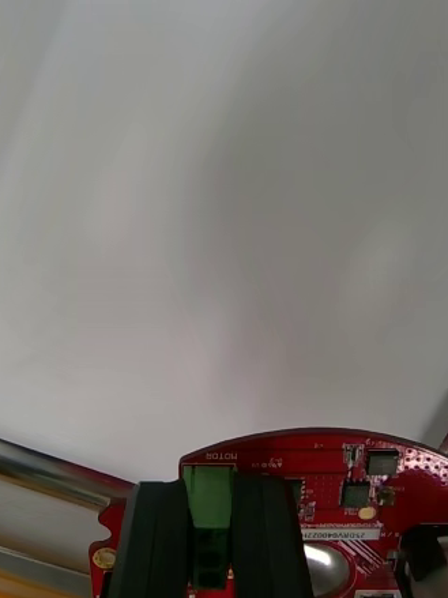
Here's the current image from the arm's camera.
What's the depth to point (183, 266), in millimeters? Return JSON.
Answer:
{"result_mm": 180}
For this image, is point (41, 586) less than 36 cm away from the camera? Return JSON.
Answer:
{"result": true}
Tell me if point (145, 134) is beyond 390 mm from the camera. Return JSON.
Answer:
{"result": false}
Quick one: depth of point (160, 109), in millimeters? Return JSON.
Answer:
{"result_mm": 161}
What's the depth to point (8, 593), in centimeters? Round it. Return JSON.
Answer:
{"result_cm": 22}
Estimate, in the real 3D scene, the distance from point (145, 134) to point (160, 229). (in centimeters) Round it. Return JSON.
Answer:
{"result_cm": 3}
